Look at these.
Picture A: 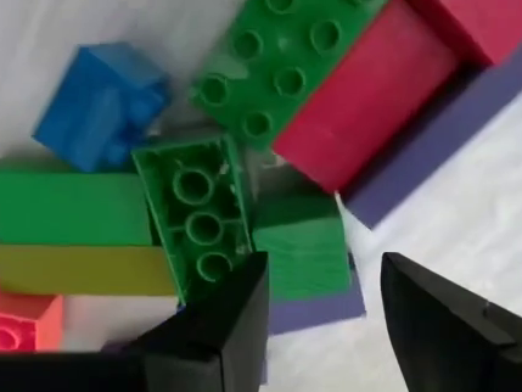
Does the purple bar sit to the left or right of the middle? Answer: Right
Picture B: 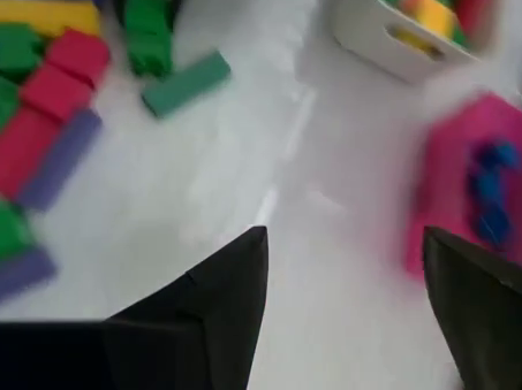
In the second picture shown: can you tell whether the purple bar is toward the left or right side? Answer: Left
